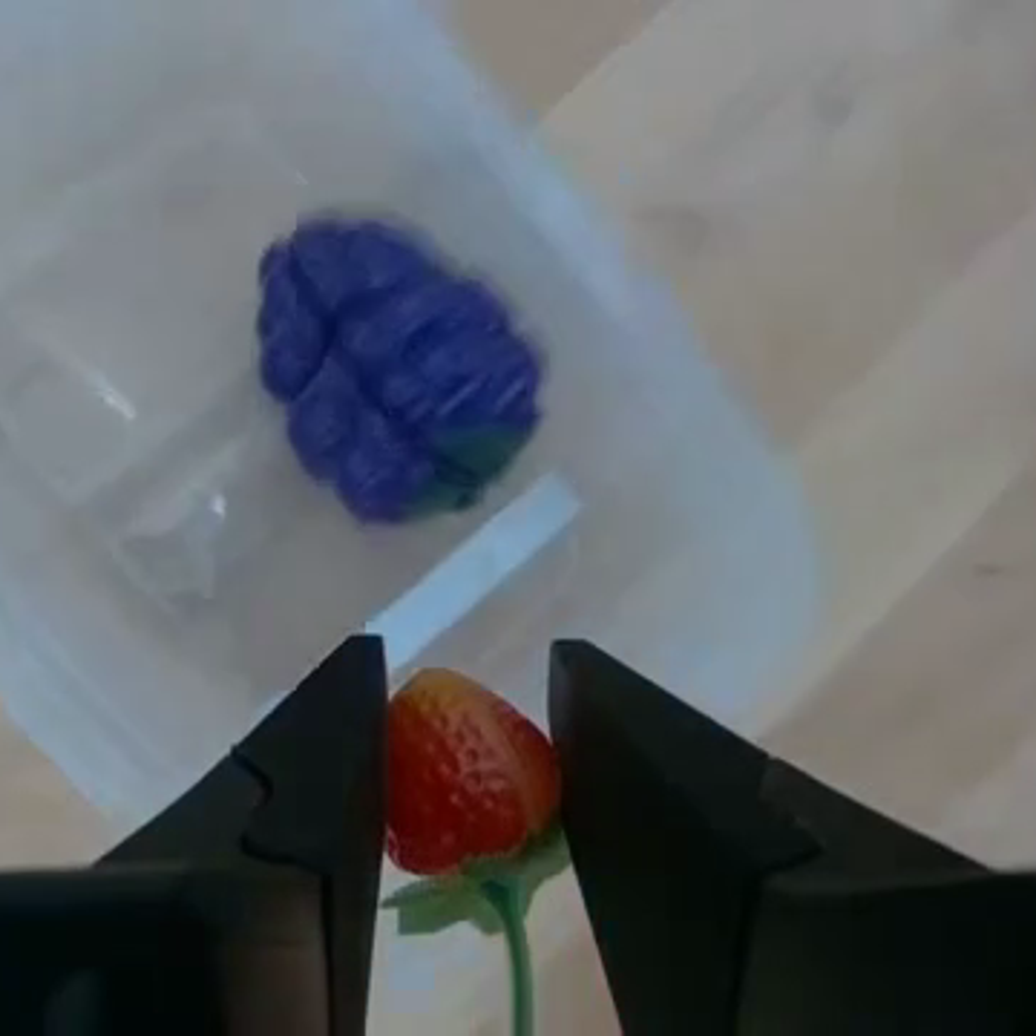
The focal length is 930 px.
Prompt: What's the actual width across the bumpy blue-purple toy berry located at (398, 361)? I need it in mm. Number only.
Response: 44

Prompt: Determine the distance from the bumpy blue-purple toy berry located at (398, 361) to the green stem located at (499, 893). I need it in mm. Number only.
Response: 90

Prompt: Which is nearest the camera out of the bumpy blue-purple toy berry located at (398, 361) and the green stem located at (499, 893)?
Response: green stem

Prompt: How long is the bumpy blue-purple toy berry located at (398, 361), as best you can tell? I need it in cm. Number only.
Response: 6.2

